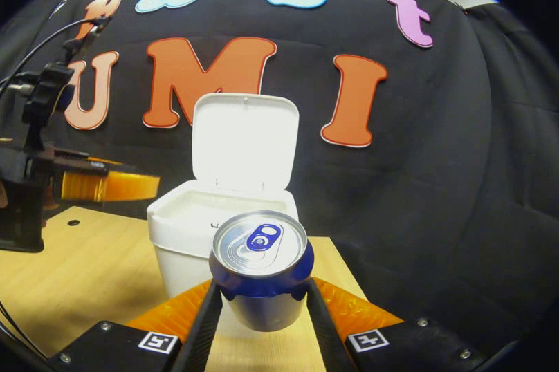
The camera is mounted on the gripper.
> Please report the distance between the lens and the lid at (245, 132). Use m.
0.357 m
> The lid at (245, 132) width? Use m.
0.179 m
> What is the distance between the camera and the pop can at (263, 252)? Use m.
0.109 m
